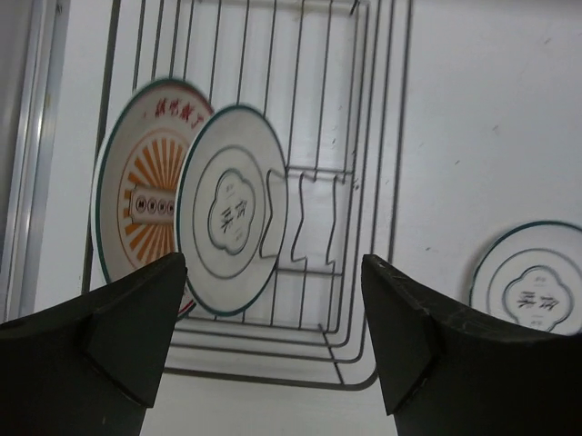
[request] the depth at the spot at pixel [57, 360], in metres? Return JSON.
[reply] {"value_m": 0.068}
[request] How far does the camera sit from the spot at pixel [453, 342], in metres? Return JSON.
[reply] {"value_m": 0.067}
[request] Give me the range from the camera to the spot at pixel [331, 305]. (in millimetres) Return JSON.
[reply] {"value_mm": 400}
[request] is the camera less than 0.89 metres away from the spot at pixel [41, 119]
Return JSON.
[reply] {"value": true}
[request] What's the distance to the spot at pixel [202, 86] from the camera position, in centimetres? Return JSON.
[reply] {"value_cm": 40.5}
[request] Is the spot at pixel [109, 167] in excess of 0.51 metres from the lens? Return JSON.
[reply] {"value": false}
